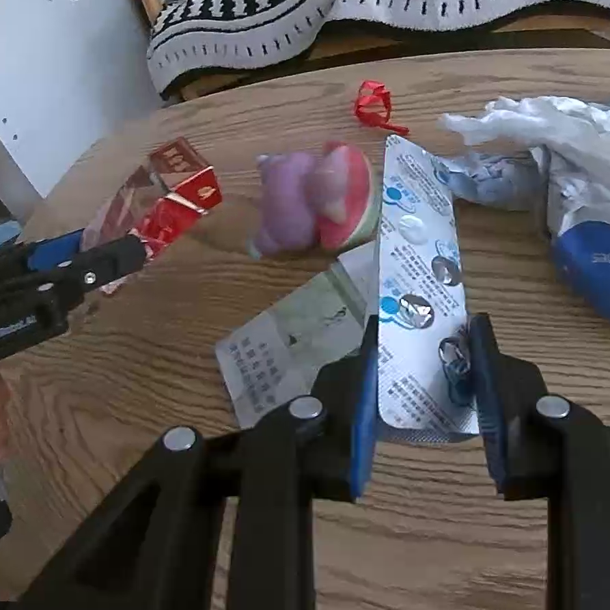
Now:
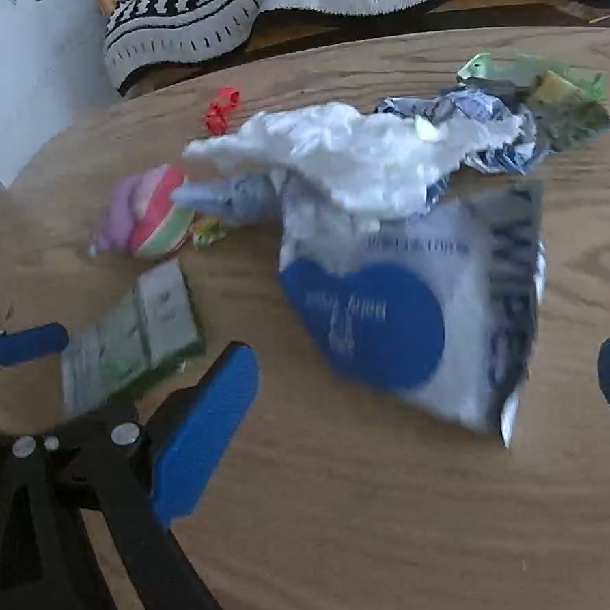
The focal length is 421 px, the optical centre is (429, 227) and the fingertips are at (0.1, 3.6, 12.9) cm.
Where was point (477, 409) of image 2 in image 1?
out of view
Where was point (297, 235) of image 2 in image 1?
[580, 202]
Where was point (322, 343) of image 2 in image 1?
[603, 296]
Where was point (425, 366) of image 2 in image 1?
out of view
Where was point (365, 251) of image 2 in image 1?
out of view
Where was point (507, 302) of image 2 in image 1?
out of view
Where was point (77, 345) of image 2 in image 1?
[241, 337]
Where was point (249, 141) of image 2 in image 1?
[536, 117]
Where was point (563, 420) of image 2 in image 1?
out of view
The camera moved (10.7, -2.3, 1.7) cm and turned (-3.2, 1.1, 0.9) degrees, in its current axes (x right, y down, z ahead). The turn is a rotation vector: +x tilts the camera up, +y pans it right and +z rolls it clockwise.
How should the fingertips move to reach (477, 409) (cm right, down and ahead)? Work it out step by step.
Match in image 1: out of view, so can't triangulate
Estimated depth ≈ 12.1 cm
Right of the camera ≈ 1.5 cm
Down from the camera ≈ 5.6 cm
Offset = (right, down, depth) - fingertips = (1.5, 5.6, 12.1) - (0.1, 3.6, 12.9) = (1.4, 2.0, -0.8) cm
Is that point where the fingertips would close? maybe
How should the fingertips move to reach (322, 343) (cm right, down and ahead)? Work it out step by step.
Match in image 1: (603, 296)
Lens distortion: too large to triangulate
Estimated depth ≈ 13.6 cm
Right of the camera ≈ -3.6 cm
Down from the camera ≈ 3.9 cm
Offset = (right, down, depth) - fingertips = (-3.6, 3.9, 13.6) - (0.1, 3.6, 12.9) = (-3.7, 0.3, 0.7) cm
Is that point where the fingertips would close? maybe
